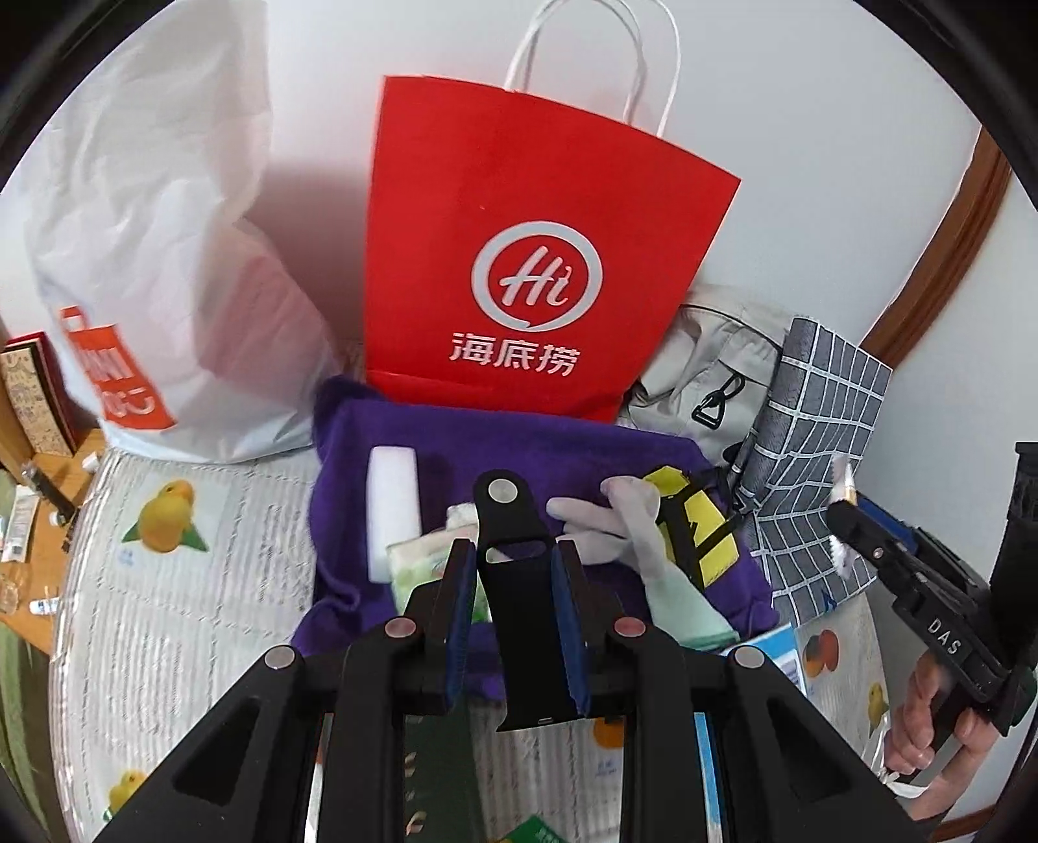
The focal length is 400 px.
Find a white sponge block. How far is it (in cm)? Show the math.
Pixel: (394, 519)
Edges: (366, 514), (419, 514)
Size in the image = 419 − 366 = 53 px
Real size ≈ 3.3 cm
Depth = focal length × real size ÷ size in the image = 400 × 3.3 ÷ 53 = 24.9 cm
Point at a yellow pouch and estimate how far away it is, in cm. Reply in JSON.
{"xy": [700, 510], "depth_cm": 31.9}
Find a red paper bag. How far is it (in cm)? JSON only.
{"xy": [538, 238], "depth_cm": 21.9}
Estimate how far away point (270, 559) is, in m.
0.239
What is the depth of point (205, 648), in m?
0.185
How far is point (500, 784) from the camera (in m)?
0.190
